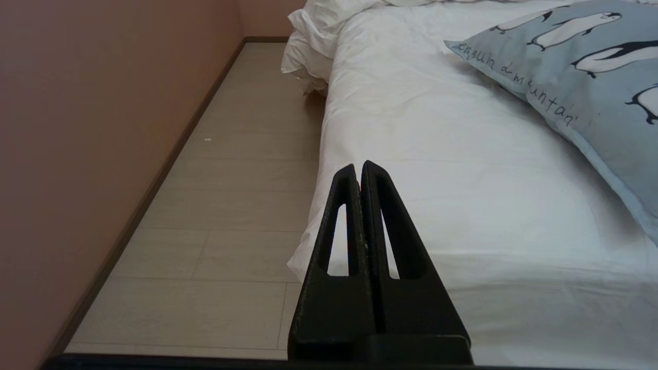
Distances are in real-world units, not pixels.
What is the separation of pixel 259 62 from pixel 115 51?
1189 mm

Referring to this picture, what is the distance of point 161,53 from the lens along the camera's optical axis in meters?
1.35

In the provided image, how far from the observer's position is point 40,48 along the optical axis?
2.698ft

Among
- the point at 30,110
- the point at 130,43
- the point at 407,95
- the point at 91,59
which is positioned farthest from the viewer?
the point at 130,43

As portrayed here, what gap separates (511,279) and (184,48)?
1643 mm

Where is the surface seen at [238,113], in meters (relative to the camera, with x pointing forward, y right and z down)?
(1.737, -0.473, -0.397)

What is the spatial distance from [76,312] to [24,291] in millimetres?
183

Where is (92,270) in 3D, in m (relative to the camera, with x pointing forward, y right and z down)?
(0.991, -0.715, 0.245)

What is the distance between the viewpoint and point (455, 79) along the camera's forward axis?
0.72 meters

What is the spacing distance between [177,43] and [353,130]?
50.06 inches

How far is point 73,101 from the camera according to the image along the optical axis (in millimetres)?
920

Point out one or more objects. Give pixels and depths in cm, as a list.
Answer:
- bed (437, 170): 50.6 cm
- penguin pillow (591, 77): 48.4 cm

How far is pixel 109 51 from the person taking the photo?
1.06 m

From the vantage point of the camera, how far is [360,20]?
3.343ft

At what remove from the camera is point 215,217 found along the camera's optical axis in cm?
122.2

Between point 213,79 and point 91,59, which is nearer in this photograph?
point 91,59

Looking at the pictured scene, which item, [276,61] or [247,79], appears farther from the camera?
[276,61]

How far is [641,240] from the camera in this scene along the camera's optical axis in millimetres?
418
